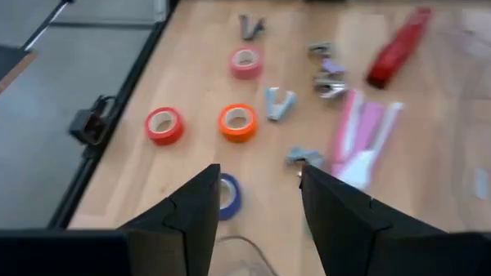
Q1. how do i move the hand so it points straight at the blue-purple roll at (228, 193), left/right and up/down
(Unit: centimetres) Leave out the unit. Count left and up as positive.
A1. (2.5, -16.0)

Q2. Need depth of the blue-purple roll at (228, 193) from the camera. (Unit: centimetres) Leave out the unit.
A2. 37.8

